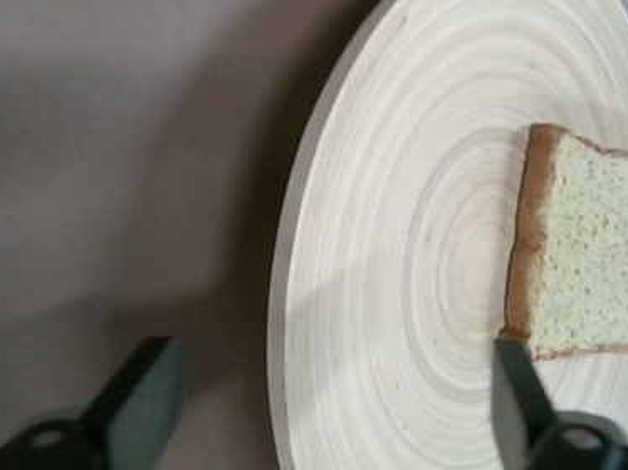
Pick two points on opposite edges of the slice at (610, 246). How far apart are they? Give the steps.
Actual size ~ 10.7 cm
Edge pixels: (595, 350), (624, 151)
Apparent size = sqrt((624 - 595)**2 + (350 - 151)**2) = 201 px
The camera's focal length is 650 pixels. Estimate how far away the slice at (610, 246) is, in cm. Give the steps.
Distance from the camera = focal length * actual size / apparent size = 650 * 10.7 / 201 = 34.6 cm
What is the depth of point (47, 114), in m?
0.18
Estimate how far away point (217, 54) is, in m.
0.22
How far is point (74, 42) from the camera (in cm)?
18.9
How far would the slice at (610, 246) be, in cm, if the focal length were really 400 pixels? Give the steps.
Distance from the camera = focal length * actual size / apparent size = 400 * 10.7 / 201 = 21.3 cm
